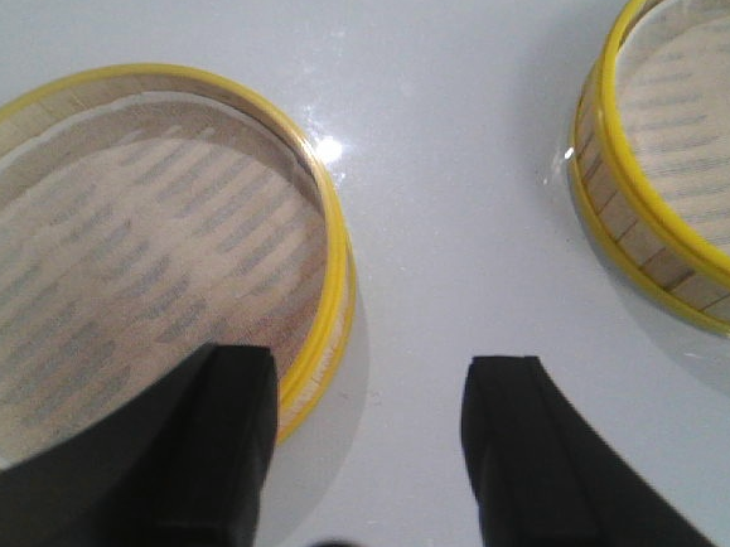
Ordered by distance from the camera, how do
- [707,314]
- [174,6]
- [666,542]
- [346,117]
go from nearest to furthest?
[666,542], [707,314], [346,117], [174,6]

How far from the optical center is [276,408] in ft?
0.368

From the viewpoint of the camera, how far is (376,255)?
356mm

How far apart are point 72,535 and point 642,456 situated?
0.311 meters

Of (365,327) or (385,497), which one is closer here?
(385,497)

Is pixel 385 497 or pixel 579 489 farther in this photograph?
pixel 385 497

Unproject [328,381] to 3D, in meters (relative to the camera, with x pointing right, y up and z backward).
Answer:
(-0.019, -0.056, -0.326)

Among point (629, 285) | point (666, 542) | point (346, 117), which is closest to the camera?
point (666, 542)

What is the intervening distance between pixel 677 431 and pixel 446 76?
24.3 centimetres

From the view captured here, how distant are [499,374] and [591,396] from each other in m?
0.244

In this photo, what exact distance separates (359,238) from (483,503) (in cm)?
27.0

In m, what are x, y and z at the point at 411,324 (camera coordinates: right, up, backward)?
(0.026, -0.028, -0.343)

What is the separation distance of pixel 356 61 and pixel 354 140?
0.191 ft

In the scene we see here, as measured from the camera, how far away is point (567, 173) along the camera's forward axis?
36.3 centimetres

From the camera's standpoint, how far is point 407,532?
31.2 cm

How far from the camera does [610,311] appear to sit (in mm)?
338

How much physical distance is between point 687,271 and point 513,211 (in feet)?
0.326

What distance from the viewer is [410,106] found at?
384mm

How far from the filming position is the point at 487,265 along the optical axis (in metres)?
0.350

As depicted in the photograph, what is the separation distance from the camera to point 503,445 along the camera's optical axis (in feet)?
0.289

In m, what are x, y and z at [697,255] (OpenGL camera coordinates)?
(0.150, 0.008, -0.278)

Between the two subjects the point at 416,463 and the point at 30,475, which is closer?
the point at 30,475

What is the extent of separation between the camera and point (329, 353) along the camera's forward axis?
296 mm
